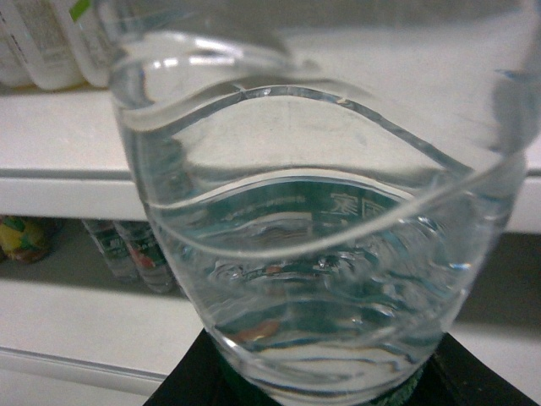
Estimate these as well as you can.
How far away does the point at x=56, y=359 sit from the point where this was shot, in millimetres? 457 millimetres
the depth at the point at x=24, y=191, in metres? 0.237 metres
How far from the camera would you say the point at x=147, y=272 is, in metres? 0.475 metres
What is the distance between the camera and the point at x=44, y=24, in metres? 0.325 metres
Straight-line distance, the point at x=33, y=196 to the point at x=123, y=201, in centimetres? 7.2 centimetres
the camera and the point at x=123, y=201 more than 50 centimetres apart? no
